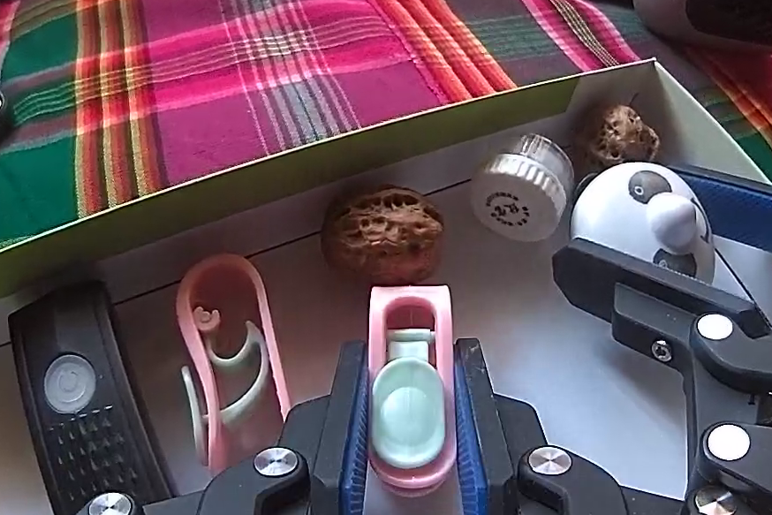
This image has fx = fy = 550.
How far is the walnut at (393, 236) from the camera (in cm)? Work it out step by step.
Real size: about 2.9 cm
Opposite edges: (322, 227), (441, 243)
Size in pixels = sqrt((441 - 322)^2 + (243 - 227)^2) = 120 px
Distance = focal length * real size / size in pixels = 550 * 2.9 / 120 = 13.3 cm
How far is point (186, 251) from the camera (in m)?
0.12
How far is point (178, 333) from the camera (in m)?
0.12
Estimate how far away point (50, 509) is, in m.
0.09
